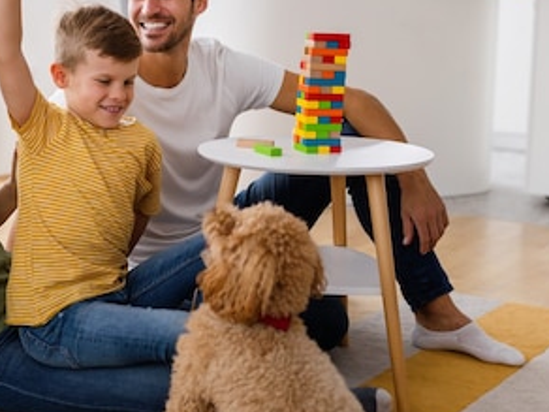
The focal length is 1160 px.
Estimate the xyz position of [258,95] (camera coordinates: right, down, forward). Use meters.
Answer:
(-0.03, -0.23, 2.39)

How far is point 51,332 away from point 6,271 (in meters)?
0.19

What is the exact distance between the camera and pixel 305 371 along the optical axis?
1.54 meters

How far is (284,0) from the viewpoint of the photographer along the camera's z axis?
13.5ft

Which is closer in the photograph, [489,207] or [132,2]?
[132,2]

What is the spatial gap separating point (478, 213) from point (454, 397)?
2.04 meters

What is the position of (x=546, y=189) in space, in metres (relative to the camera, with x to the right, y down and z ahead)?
(1.00, -0.06, 4.30)

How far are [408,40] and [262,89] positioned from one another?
1993 millimetres

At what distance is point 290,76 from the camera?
7.92ft

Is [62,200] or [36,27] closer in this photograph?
[62,200]

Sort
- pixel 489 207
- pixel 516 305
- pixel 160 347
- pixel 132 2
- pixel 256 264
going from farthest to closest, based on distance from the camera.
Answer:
pixel 489 207 > pixel 516 305 > pixel 132 2 > pixel 160 347 > pixel 256 264

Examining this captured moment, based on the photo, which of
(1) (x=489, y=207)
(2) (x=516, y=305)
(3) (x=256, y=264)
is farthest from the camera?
(1) (x=489, y=207)

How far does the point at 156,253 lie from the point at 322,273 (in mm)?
728

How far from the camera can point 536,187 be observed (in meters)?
4.31

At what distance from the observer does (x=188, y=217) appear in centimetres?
231

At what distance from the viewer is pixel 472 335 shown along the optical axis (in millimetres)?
2447

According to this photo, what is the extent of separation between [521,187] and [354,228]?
48.2 inches

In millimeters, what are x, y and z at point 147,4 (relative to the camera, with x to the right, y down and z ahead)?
(-239, -379, 2158)

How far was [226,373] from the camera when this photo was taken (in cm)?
156

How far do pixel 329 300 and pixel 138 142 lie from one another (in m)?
0.61

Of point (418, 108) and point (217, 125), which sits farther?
point (418, 108)

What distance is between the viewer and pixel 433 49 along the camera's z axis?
14.2 feet

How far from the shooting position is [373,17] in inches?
165
